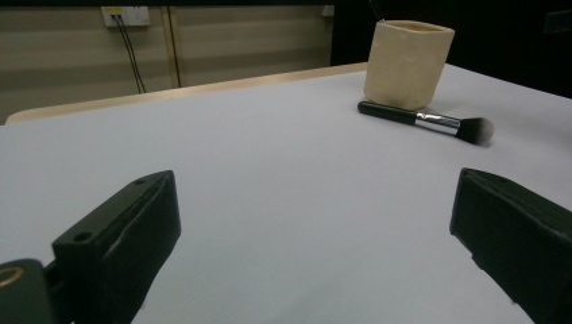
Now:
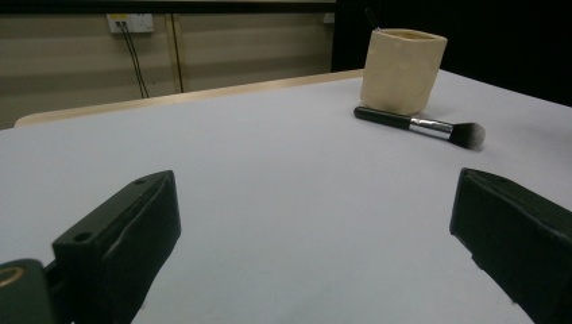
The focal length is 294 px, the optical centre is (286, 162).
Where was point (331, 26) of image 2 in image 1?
[330, 19]
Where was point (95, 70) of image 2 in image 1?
[90, 65]
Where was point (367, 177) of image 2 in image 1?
[373, 175]
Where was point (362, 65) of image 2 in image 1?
[365, 58]
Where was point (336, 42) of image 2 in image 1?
[336, 35]
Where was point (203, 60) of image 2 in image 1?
[200, 53]
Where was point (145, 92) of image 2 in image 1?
[142, 87]
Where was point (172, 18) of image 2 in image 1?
[168, 11]
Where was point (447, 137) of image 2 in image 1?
[454, 132]
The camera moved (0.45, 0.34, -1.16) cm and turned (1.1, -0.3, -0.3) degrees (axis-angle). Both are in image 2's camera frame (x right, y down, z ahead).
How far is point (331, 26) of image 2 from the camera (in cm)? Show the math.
In image 1: (330, 19)
Lens distortion: small
With the camera's turn undone = (330, 19) rotated by (-1.1, 0.3, 0.3) degrees = (332, 26)
Parallax in x = 332 - 331 = 1 px, too small to triangulate
Depth by eye ~ 179.4 cm
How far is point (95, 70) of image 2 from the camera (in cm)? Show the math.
In image 1: (90, 65)
Lens distortion: small
With the camera's turn undone = (90, 65) rotated by (-1.1, 0.3, 0.3) degrees = (94, 71)
Parallax in x = 94 - 95 = -1 px, too small to triangulate
Depth by eye ~ 124.8 cm
